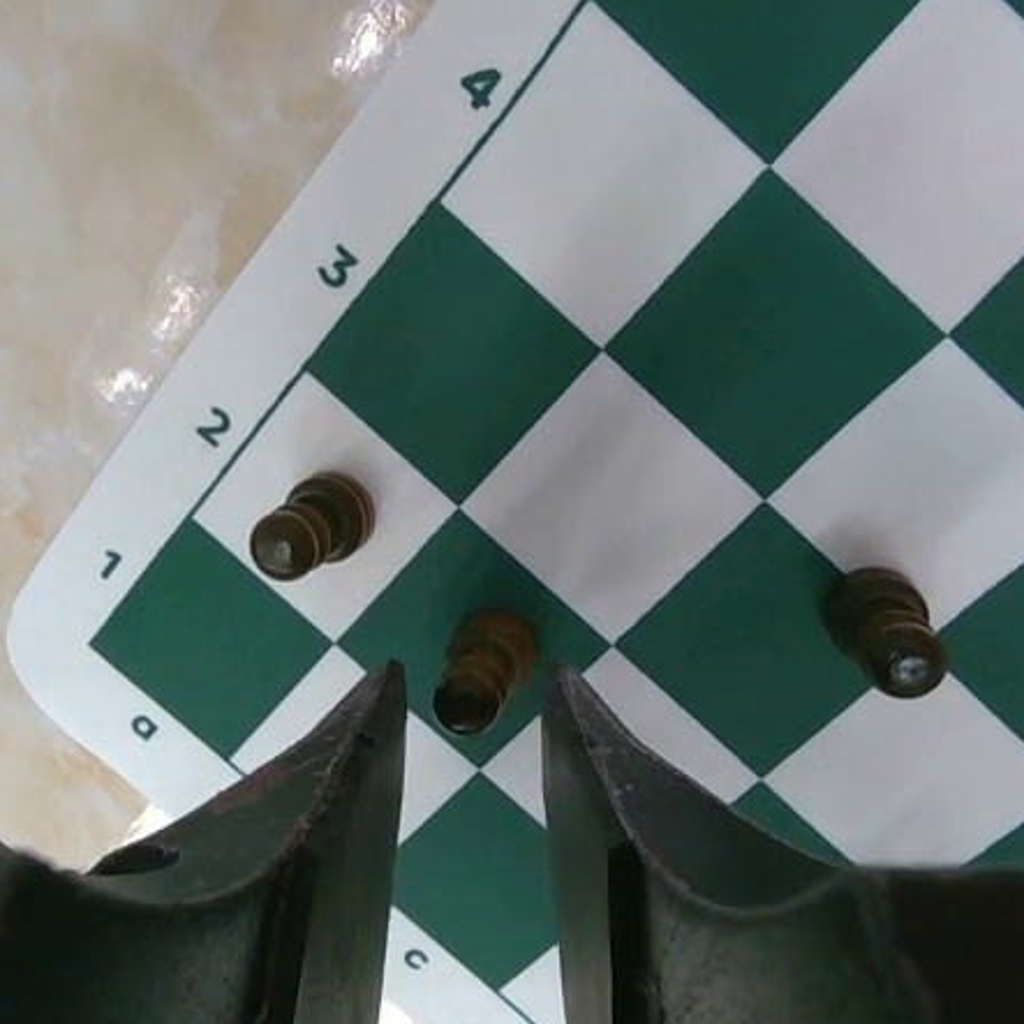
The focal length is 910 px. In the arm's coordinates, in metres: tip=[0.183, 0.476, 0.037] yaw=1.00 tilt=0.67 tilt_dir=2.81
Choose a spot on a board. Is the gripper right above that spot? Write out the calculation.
Board: pixel (685, 310)
Going straight down, the gripper lands at: (474, 682)
Gap right in the image ~ 0.031 m
Gap up in the image ~ 0.060 m
Image right, in the arm's axes = (cos(yaw), sin(yaw)) = (cos(1.00), sin(1.00)) = (0.540, 0.841)
Image up, in the arm's axes = (-sin(yaw), cos(yaw)) = (-0.841, 0.540)
Move = gap right * image right + gap up * image up = 0.031 * (0.540, 0.841) + 0.060 * (-0.841, 0.540) = (-0.034, 0.058) m
Goal = tip + move = (0.183, 0.476) + (-0.034, 0.058) = (0.149, 0.534) m
Distance to move = sqrt((-0.034)**2 + 0.058**2) = 0.067 m
Lined up (within 0.02 m)? 0.067 >= 0.02, so no
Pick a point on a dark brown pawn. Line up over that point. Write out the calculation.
Dark brown pawn: pixel (324, 518)
Going straight down, the gripper lands at: (474, 682)
Gap right in the image ~ -0.026 m
Gap up in the image ~ 0.026 m
Image right, in the arm's axes = (cos(yaw), sin(yaw)) = (cos(1.00), sin(1.00)) = (0.540, 0.841)
Image up, in the arm's axes = (-sin(yaw), cos(yaw)) = (-0.841, 0.540)
Move = gap right * image right + gap up * image up = -0.026 * (0.540, 0.841) + 0.026 * (-0.841, 0.540) = (-0.036, -0.008) m
Goal = tip + move = (0.183, 0.476) + (-0.036, -0.008) = (0.147, 0.468) m
Distance to move = sqrt((-0.036)**2 + (-0.008)**2) = 0.037 m
Lined up before moving (within 0.02 m)? 0.037 >= 0.02, so no
